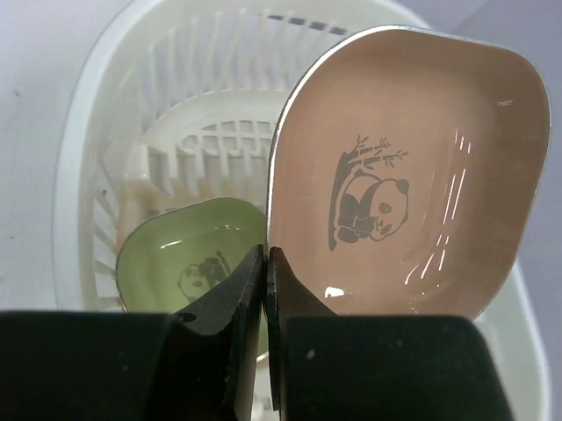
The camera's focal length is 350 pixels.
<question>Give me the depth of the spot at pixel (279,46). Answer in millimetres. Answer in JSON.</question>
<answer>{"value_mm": 378}</answer>
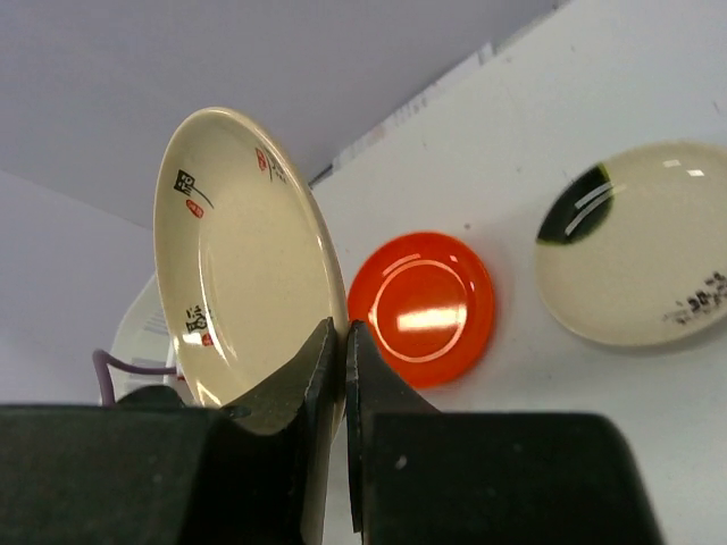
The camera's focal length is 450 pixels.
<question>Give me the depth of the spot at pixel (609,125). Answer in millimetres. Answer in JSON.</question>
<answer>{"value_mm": 370}</answer>
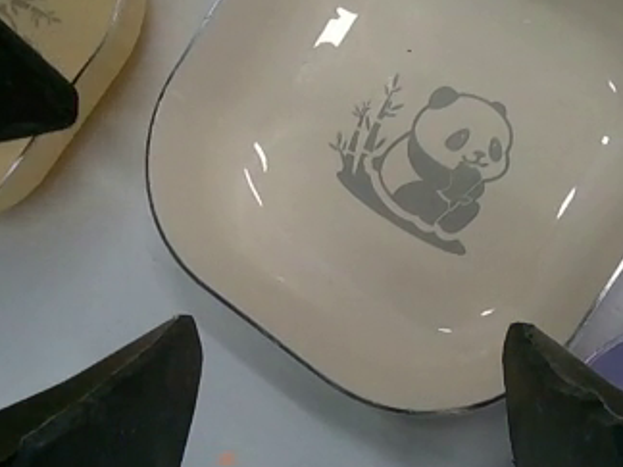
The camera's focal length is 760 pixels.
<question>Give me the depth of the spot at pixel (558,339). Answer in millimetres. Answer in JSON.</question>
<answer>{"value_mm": 192}</answer>
